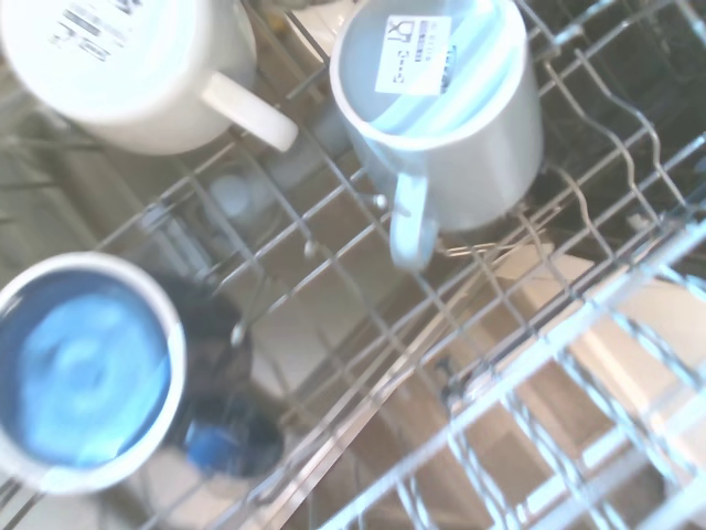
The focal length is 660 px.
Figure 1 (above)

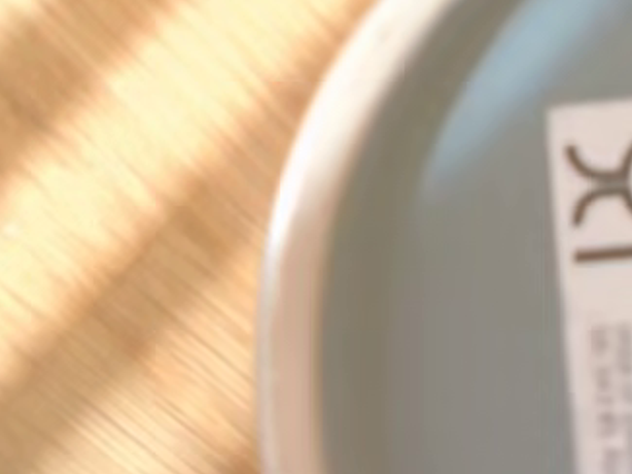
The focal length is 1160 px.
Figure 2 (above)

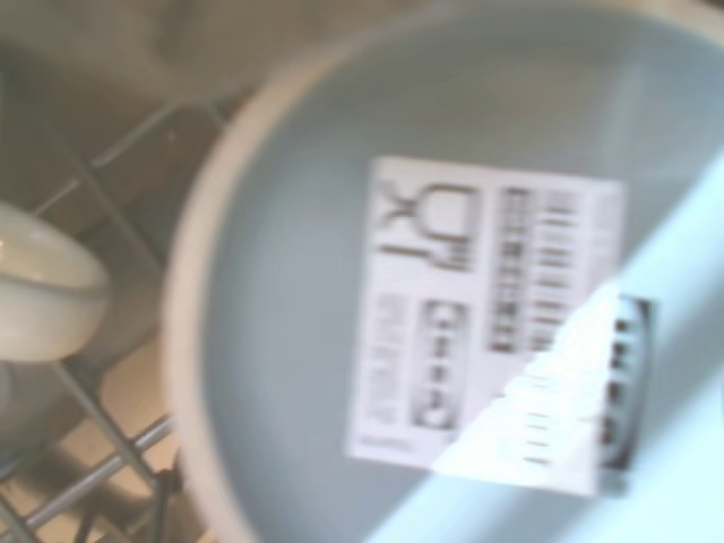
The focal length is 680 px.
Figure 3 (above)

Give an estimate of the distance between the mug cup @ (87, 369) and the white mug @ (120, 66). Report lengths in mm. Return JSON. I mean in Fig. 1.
{"answer_mm": 128}
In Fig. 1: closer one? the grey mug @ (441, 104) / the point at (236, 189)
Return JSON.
{"answer": "grey mug @ (441, 104)"}
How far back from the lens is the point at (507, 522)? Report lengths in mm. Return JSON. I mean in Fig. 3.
{"answer_mm": 70}
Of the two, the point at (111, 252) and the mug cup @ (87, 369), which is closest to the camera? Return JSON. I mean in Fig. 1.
{"answer": "mug cup @ (87, 369)"}
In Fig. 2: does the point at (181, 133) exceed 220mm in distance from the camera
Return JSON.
{"answer": false}
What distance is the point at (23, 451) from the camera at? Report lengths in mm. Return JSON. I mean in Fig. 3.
{"answer_mm": 176}
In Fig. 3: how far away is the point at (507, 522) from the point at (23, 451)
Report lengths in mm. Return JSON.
{"answer_mm": 150}
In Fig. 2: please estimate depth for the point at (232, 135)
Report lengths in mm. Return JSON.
{"answer_mm": 154}
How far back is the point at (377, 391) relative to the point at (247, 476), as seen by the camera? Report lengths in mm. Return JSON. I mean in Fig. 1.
{"answer_mm": 111}
